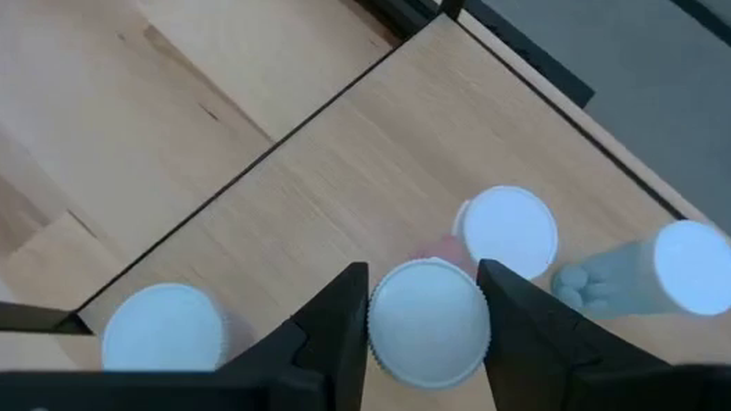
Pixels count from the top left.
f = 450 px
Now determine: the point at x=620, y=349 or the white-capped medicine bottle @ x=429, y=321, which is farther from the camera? the white-capped medicine bottle @ x=429, y=321
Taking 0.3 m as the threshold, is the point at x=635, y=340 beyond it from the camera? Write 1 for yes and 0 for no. 0
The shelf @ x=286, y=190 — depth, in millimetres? 179 mm
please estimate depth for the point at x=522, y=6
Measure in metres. 1.335 m
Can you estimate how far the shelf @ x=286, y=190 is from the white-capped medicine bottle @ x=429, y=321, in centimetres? 10.2 cm
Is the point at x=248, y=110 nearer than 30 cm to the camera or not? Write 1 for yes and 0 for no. 1
